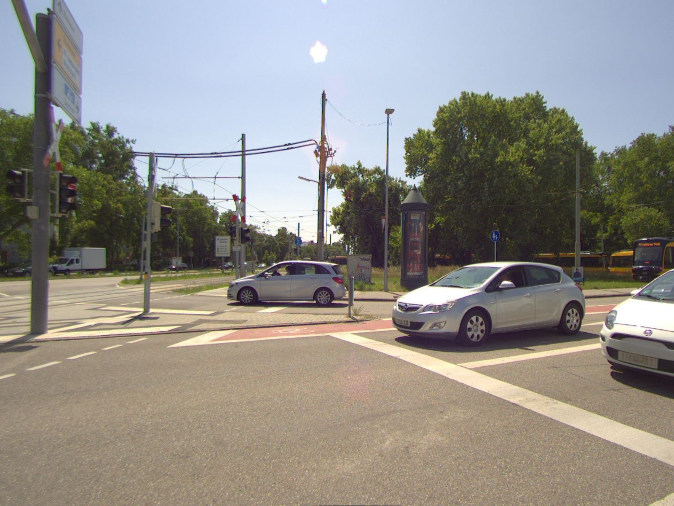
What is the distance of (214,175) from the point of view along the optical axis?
3027 centimetres

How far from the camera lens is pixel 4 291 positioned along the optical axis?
19196 mm

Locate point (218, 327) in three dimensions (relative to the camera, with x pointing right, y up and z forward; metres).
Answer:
(-2.64, -1.59, 9.41)

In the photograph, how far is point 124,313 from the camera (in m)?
11.4

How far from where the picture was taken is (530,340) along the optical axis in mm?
7418

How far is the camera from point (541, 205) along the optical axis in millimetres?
40517

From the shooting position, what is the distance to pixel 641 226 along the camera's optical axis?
60564 mm

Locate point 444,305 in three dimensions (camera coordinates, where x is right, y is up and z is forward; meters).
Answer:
(1.91, -0.89, 7.26)

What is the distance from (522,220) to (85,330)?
3923 centimetres

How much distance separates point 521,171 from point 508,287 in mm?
30981

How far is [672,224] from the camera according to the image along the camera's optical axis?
58636mm

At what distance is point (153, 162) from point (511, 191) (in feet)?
105

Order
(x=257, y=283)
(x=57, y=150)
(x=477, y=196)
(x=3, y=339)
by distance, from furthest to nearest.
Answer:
(x=477, y=196) → (x=257, y=283) → (x=57, y=150) → (x=3, y=339)

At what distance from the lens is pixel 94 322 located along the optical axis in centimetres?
981

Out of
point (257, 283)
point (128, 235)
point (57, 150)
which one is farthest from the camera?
point (128, 235)

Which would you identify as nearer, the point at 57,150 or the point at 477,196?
the point at 57,150

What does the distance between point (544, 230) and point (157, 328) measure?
4533cm

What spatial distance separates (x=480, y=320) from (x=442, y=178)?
35.5 m

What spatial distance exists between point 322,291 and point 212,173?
18595 mm

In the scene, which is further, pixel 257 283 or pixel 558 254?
pixel 558 254

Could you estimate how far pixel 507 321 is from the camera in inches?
298

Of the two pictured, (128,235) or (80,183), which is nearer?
(80,183)

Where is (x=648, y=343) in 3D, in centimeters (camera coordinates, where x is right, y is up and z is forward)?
(368, -102, 472)
